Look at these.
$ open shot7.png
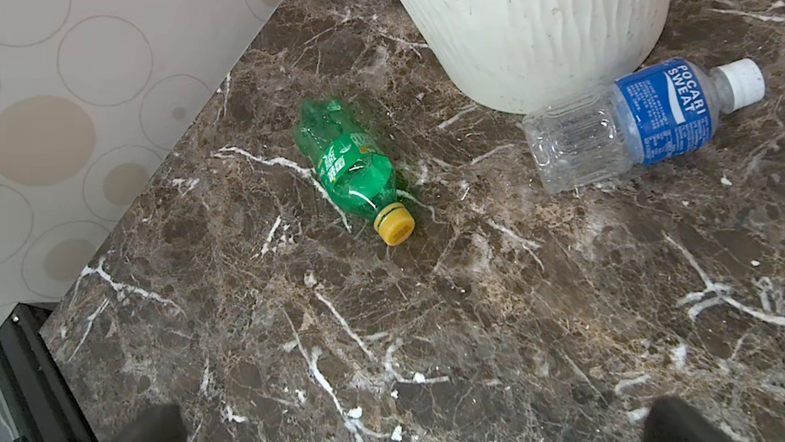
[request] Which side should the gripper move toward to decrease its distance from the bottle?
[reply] Right.
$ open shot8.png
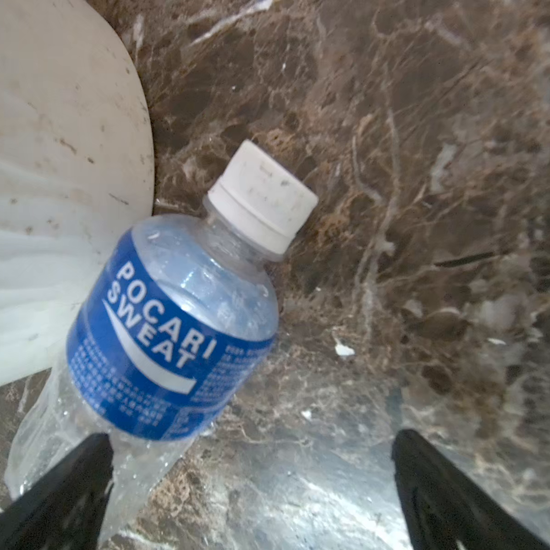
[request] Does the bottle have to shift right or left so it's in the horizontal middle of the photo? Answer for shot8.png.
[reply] Right.
